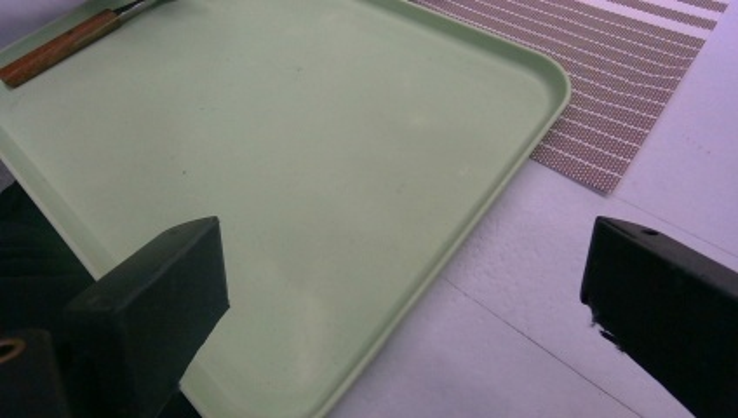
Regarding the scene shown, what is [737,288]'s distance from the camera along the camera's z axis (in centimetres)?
6.3

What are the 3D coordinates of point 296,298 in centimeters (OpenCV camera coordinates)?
(-3.5, 4.4, 18.4)

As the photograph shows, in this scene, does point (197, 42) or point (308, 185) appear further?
point (197, 42)

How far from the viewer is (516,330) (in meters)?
0.169

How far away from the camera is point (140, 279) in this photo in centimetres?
6.4

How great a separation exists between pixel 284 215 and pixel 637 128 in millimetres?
208

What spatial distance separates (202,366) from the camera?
17.1cm

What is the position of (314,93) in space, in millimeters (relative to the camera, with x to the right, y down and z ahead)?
(-37, -78, 257)

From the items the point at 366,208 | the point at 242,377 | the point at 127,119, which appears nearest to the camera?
the point at 242,377

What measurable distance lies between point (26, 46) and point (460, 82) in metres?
0.352

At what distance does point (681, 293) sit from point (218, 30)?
338 mm

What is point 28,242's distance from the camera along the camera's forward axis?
216mm

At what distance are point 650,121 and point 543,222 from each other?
97mm

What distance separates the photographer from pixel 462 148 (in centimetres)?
21.9

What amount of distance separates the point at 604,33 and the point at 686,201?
0.441ft

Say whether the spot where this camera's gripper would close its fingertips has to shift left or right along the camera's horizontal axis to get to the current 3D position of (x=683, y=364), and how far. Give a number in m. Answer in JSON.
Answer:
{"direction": "right", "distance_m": 0.049}

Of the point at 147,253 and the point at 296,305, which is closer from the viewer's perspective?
the point at 147,253

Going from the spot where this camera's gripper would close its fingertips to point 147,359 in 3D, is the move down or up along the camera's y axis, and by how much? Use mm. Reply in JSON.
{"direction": "down", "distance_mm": 18}

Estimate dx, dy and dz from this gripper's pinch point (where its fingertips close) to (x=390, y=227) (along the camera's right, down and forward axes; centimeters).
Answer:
(0.3, 0.3, 8.7)

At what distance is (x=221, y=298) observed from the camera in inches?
3.48

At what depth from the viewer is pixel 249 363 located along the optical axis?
6.73 inches

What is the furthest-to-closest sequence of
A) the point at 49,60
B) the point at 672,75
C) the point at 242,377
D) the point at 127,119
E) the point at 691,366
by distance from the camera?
the point at 49,60 > the point at 127,119 > the point at 672,75 > the point at 242,377 > the point at 691,366

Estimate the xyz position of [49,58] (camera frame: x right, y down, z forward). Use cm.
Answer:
(-25.3, -11.9, 29.8)

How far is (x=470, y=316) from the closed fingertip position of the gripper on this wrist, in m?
0.085

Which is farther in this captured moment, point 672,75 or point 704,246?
point 672,75

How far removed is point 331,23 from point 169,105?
135mm

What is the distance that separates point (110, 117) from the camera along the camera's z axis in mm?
266
